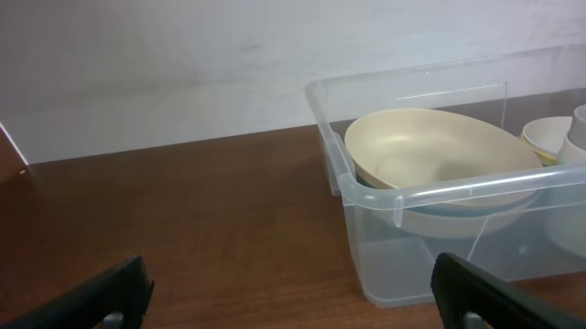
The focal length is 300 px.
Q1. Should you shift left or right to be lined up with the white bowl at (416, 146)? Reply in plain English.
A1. Relative to my fingers, the white bowl at (416, 146) is on my right.

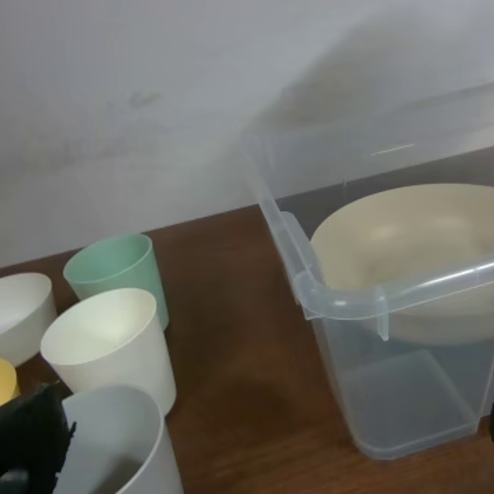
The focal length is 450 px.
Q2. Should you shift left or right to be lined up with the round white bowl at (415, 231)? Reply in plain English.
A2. Relative to my fingers, the round white bowl at (415, 231) is on my right.

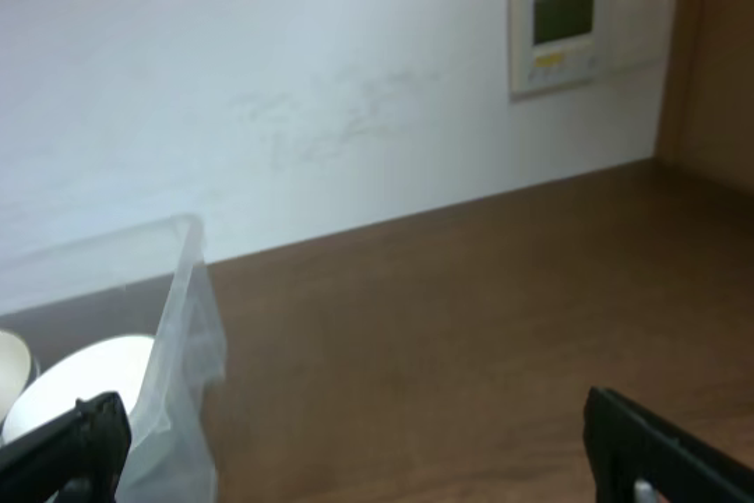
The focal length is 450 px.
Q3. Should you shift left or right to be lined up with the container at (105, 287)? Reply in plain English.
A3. Relative to my fingers, the container at (105, 287) is on my left.

